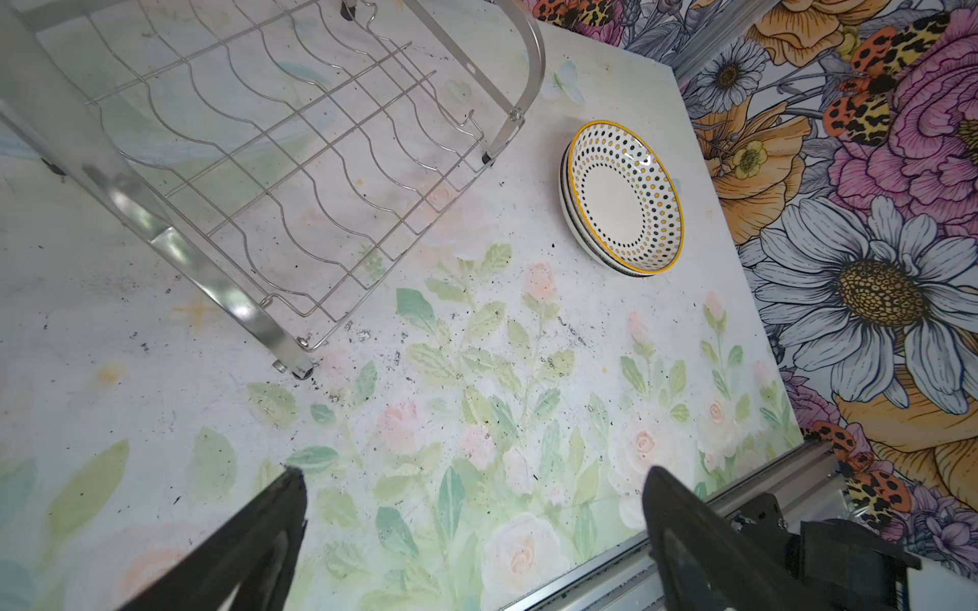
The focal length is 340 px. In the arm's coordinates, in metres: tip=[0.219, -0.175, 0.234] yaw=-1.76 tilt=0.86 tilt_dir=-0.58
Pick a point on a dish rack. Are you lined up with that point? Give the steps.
Dish rack: pixel (236, 187)
Going straight down, the gripper lands at: (373, 438)
Offset right in the picture ≈ -0.132 m
Offset up in the picture ≈ 0.197 m
Picture right, in the arm's axes = (cos(yaw), sin(yaw)) = (cos(-1.76), sin(-1.76)) = (-0.188, -0.982)
Picture up, in the arm's axes = (-sin(yaw), cos(yaw)) = (0.982, -0.188)
Move = offset right × picture right + offset up × picture up = -0.132 × (-0.188, -0.982) + 0.197 × (0.982, -0.188) = (0.218, 0.093) m
Goal = tip + move = (0.219, -0.175) + (0.218, 0.093) = (0.437, -0.082) m
Distance to move = √(0.218² + 0.093²) = 0.237 m
Lined up (within 0.02 m)? 0.237 ≥ 0.02, so no
